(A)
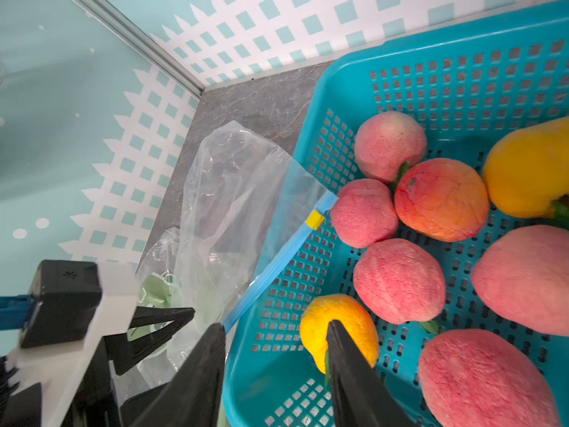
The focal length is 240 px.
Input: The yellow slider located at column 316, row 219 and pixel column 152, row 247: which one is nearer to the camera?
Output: yellow slider located at column 316, row 219
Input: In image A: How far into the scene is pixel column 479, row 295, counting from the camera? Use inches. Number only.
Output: 7.8
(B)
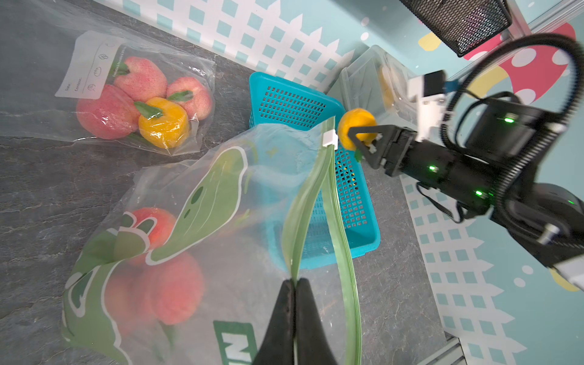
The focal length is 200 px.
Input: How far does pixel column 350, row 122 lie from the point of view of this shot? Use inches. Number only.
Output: 14.2
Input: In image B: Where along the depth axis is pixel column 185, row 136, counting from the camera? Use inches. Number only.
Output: 13.2
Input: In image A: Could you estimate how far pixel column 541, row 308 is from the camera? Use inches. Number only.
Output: 6.4
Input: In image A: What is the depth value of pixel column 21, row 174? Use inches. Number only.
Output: 17.8
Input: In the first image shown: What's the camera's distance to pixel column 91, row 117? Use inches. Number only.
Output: 20.6
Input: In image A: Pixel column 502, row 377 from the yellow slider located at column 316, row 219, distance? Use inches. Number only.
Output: 6.0
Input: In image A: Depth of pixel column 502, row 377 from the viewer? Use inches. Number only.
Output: 6.2
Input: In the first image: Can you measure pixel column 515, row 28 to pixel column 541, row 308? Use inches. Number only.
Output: 7.1
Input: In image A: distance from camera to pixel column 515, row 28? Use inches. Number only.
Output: 6.8
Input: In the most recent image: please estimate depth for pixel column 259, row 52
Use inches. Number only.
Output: 22.1
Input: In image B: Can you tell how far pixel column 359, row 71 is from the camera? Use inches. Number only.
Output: 21.8
